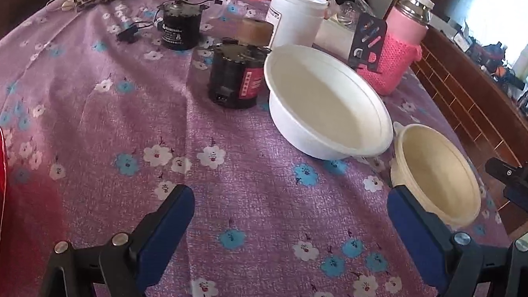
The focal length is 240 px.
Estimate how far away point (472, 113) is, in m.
0.788
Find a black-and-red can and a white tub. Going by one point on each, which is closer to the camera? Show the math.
Black-and-red can: at (236, 76), depth ≈ 23.5 cm
White tub: at (295, 15), depth ≈ 32.2 cm
Compare the depths: 23.5 < 32.2
Closer: black-and-red can
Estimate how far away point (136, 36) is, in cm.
30.2
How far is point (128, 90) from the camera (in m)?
0.223
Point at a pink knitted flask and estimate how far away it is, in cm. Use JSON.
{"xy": [400, 44], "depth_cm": 34.0}
